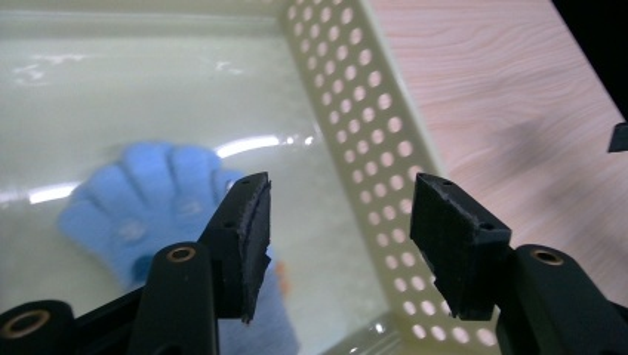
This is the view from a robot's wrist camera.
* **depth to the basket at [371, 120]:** 8 inches.
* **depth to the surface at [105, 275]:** 6 inches.
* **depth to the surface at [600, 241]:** 14 inches.
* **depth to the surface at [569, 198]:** 14 inches.
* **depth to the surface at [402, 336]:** 8 inches.
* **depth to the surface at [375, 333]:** 8 inches.
